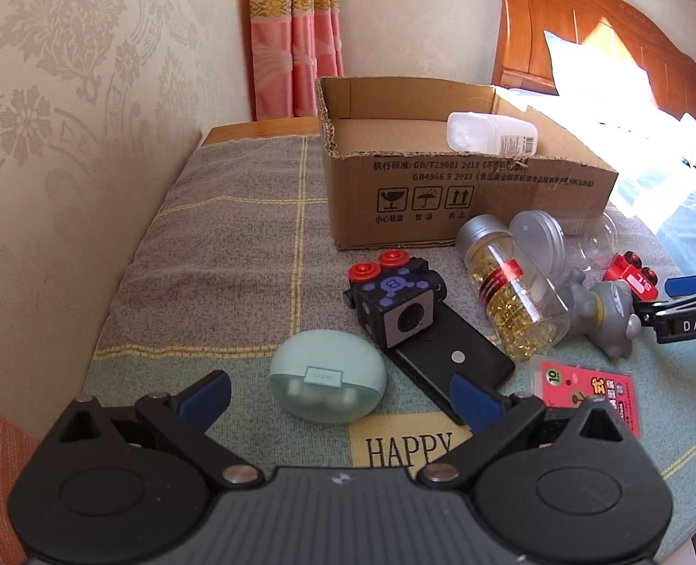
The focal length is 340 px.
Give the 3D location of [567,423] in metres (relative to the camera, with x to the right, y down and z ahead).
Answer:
(0.062, 0.039, 0.075)

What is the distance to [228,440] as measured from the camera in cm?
15.4

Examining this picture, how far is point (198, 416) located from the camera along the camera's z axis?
10.0 centimetres

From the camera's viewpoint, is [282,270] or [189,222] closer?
[282,270]

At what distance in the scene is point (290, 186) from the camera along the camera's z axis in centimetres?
30.5

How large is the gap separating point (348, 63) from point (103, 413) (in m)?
1.44

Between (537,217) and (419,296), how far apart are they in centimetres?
11.1

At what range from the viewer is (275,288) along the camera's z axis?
22.2 cm

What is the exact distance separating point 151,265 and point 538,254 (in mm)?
282

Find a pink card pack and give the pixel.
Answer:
(586, 393)

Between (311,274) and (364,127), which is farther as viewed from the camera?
(364,127)

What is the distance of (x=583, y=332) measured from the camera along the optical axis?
18.2cm

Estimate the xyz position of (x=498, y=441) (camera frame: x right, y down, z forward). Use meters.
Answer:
(0.036, 0.037, 0.068)

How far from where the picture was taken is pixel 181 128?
35.5cm

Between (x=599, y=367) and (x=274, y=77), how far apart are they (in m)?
0.86

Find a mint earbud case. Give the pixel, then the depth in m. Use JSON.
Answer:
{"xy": [328, 381], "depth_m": 0.156}

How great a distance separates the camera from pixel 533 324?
163 millimetres

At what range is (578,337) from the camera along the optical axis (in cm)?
19.7
